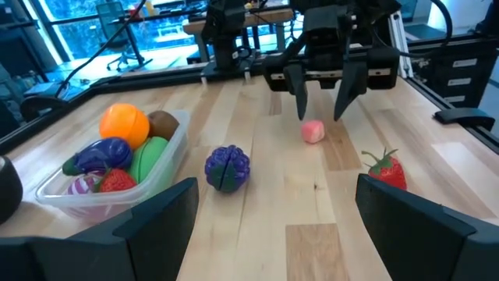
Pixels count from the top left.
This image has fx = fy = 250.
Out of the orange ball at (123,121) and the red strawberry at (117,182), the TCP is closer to the red strawberry.
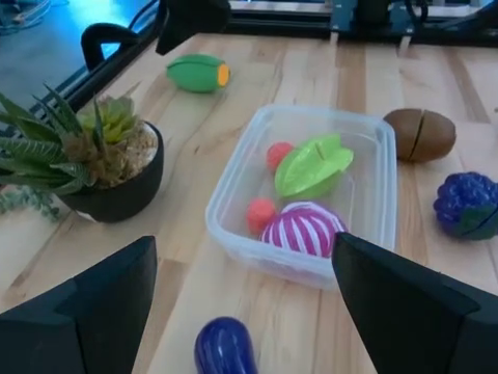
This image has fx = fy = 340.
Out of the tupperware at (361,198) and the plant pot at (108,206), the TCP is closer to the plant pot.
